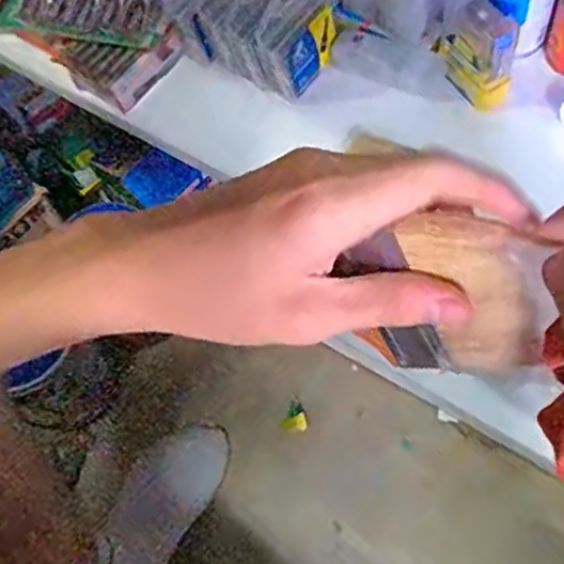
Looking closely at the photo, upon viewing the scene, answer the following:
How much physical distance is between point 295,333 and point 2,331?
113mm

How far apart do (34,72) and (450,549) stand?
659mm

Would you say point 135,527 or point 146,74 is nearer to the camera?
point 146,74

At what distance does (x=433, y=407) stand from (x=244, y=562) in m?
0.267

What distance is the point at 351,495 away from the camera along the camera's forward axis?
30.47 inches

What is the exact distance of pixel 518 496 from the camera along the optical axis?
75.4 cm

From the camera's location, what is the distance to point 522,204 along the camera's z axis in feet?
0.761

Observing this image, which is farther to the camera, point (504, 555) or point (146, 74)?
point (504, 555)

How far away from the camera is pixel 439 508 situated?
0.765m

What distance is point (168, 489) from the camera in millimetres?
768

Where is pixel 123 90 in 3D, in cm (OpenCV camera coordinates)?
(-12.7, -15.7, 54.8)

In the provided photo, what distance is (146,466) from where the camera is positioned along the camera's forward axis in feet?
2.556

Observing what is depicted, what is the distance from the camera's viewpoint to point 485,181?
0.232 m

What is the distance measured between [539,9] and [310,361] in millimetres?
498

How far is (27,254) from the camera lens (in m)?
0.277

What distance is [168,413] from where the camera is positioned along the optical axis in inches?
31.92

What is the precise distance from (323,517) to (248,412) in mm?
143

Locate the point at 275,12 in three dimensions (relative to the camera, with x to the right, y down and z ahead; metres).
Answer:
(-0.005, -0.212, 0.513)

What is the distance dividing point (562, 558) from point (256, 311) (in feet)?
2.038

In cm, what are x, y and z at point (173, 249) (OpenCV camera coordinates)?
(-3.9, -1.3, 25.1)
